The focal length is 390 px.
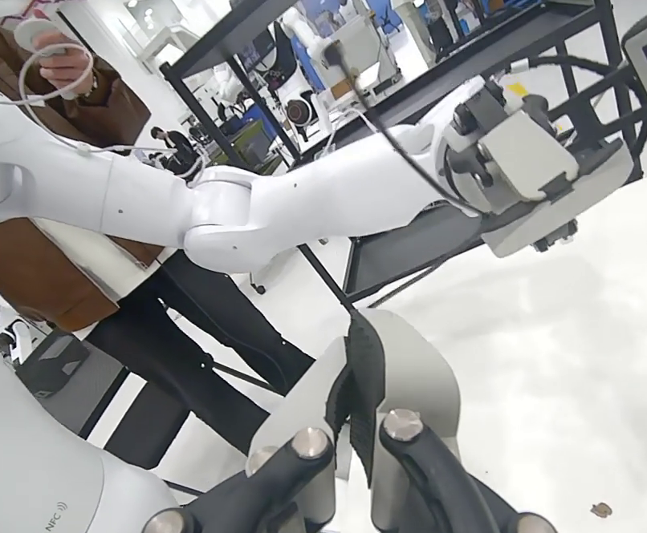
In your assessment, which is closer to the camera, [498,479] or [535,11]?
[498,479]

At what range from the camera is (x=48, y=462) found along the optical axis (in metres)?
0.364

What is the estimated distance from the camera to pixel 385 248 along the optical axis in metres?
1.168

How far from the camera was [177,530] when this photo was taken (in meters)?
0.064

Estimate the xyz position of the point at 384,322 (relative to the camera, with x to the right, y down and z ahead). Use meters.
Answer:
(0.016, 0.017, 0.107)

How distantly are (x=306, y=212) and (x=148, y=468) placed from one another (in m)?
0.954

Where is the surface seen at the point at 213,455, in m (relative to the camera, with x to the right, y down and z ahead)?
(-0.430, 0.725, 1.433)

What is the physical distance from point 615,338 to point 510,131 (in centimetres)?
29.7

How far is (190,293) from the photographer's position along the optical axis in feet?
2.866

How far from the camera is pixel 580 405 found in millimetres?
314

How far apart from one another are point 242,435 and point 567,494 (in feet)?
2.883

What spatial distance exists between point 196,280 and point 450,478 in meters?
0.869

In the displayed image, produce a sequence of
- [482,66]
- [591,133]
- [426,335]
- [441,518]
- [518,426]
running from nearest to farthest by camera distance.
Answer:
[441,518], [591,133], [518,426], [426,335], [482,66]

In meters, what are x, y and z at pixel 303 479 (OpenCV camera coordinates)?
(-0.005, 0.044, 0.075)

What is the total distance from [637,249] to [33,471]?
648mm

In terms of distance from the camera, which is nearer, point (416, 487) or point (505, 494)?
point (416, 487)

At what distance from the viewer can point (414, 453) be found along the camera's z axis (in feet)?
0.241

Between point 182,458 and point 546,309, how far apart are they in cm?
155.5

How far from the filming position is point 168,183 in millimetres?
466

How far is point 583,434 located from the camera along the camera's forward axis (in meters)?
0.295

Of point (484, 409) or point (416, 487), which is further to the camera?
point (484, 409)

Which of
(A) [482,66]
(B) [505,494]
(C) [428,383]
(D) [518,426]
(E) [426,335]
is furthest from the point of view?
(A) [482,66]

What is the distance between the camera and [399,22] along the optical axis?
3908 millimetres
